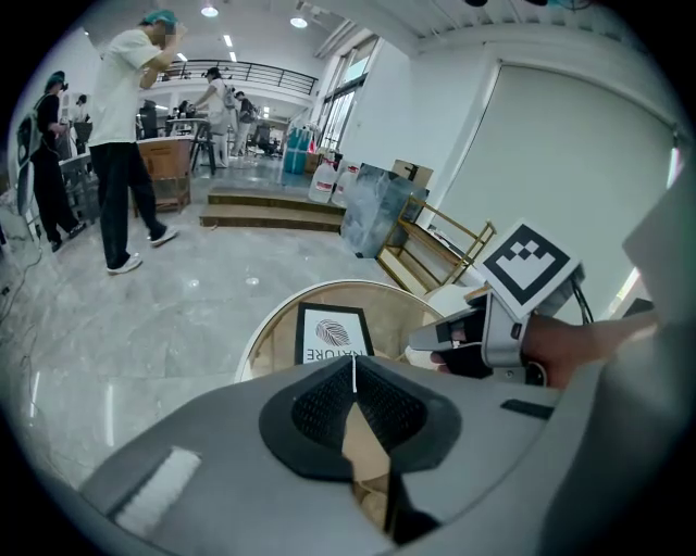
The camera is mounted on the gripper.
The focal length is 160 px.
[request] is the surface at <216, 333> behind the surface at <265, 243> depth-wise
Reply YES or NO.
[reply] NO
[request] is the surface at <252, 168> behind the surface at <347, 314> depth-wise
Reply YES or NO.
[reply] YES
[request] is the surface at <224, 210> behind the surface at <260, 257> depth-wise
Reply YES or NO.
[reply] YES
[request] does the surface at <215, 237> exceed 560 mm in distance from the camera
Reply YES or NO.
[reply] YES
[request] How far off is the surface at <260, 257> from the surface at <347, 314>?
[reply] 1002 mm
